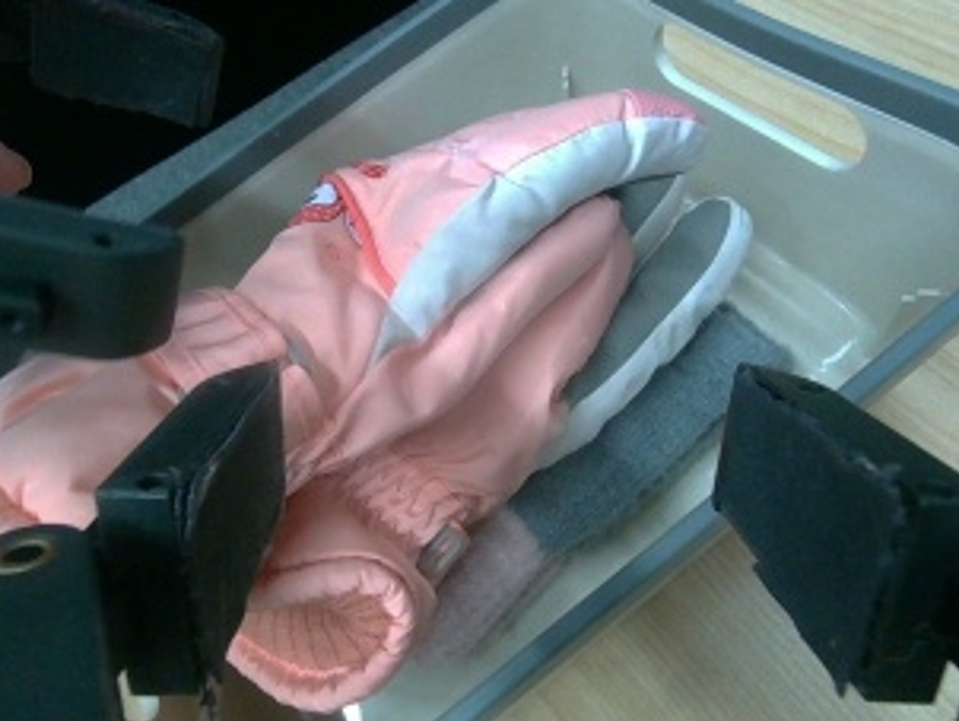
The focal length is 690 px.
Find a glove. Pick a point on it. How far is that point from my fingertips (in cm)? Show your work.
Where the fingertips would meet: pixel (488, 420), depth ≈ 11.2 cm
Glove: pixel (417, 220), depth ≈ 16.1 cm
Ahead = object depth - fingertip depth = 16.1 - 11.2 = 4.9 cm
Right of the fingertips ≈ -1.3 cm
Down from the fingertips ≈ -4.4 cm
Distance = √(ahead² + right² + down²) = √(4.9² + (-1.3)² + (-4.4)²) = 6.7 cm
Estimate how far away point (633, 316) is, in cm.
20.6
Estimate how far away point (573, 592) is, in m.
0.223
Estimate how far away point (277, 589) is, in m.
0.143
